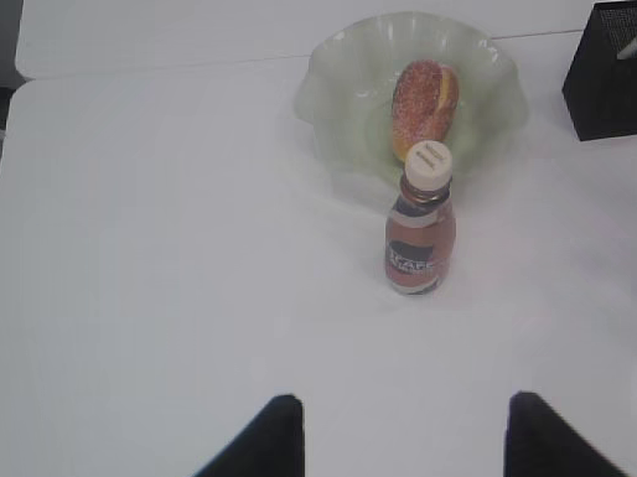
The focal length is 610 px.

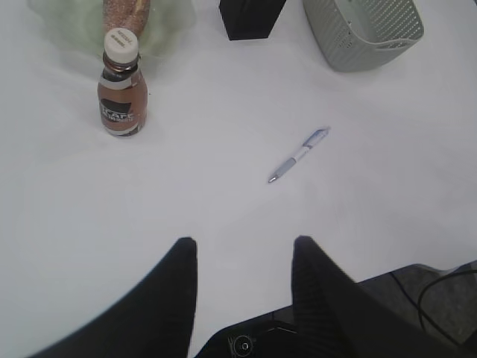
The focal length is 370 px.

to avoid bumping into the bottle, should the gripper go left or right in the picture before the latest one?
left
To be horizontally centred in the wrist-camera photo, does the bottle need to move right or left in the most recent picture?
right
